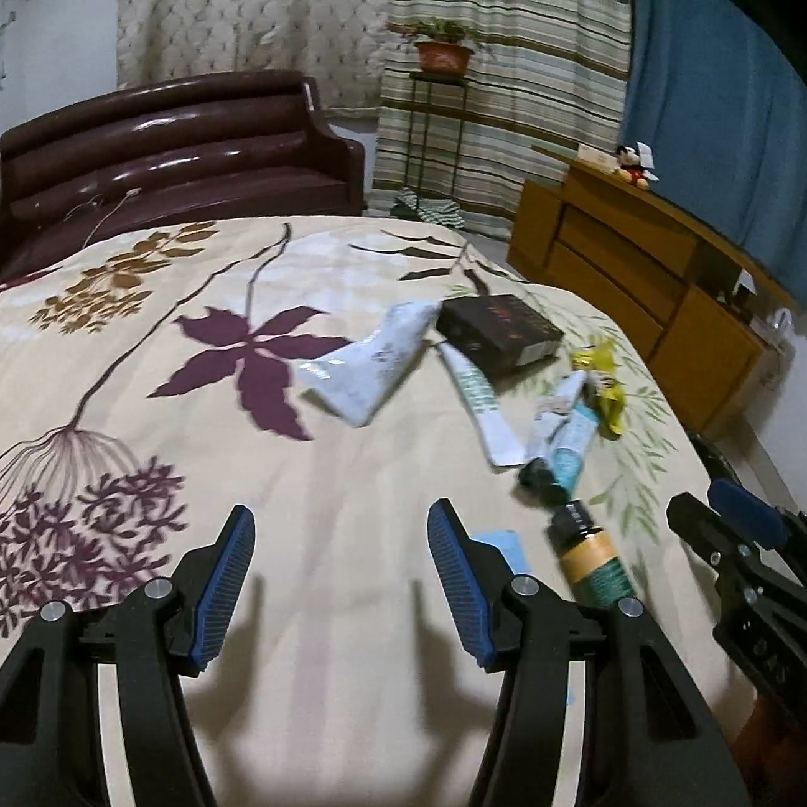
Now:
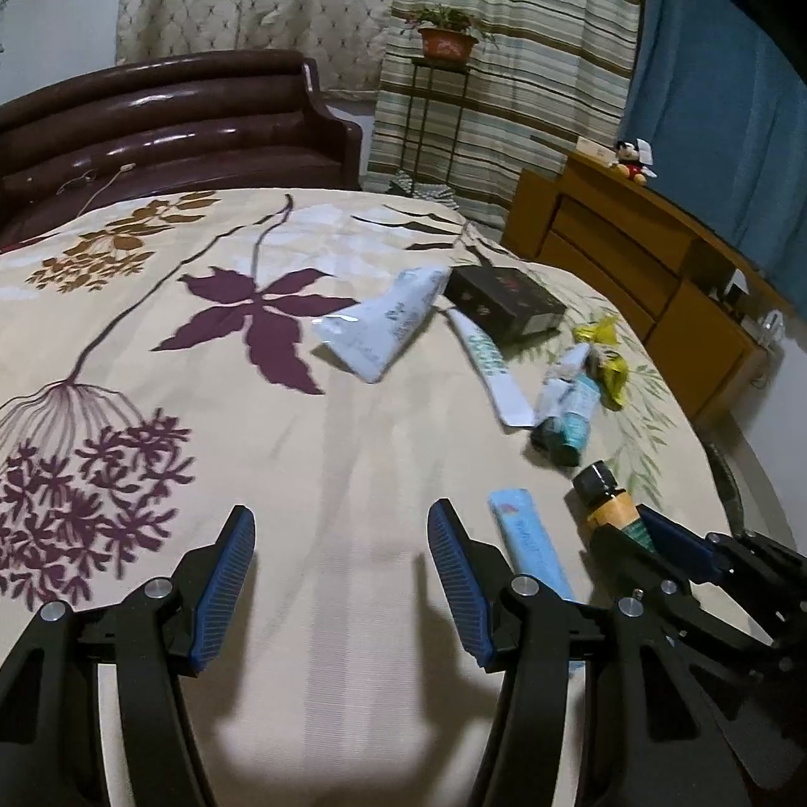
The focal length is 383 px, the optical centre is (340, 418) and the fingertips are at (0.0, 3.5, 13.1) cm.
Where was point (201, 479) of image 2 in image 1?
[194, 525]
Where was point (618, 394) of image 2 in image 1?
[615, 421]
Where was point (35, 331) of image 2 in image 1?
[37, 374]
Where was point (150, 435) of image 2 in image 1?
[146, 483]
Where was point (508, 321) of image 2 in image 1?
[499, 356]
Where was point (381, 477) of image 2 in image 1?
[366, 523]
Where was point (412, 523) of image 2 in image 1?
[396, 567]
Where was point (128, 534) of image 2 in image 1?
[126, 578]
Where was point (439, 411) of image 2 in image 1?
[426, 453]
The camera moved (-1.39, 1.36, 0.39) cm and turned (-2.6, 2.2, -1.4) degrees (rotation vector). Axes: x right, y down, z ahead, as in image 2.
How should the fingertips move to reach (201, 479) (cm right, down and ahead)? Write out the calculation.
In image 1: (194, 525)
Lens distortion: too large to triangulate
Depth by eye ≈ 15.0 cm
Right of the camera ≈ -5.7 cm
Down from the camera ≈ 2.5 cm
Offset = (right, down, depth) − fingertips = (-5.7, 2.5, 15.0) − (0.0, 3.5, 13.1) = (-5.7, -1.0, 1.9) cm
Would closing now pinch that exact spot? no
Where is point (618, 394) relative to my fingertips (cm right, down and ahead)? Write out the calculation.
In image 1: (615, 421)
Lens distortion: too large to triangulate
Depth by eye ≈ 20.1 cm
Right of the camera ≈ 18.2 cm
Down from the camera ≈ -1.6 cm
Offset = (right, down, depth) − fingertips = (18.2, -1.6, 20.1) − (0.0, 3.5, 13.1) = (18.2, -5.1, 7.0) cm
Would closing now pinch that exact spot? no
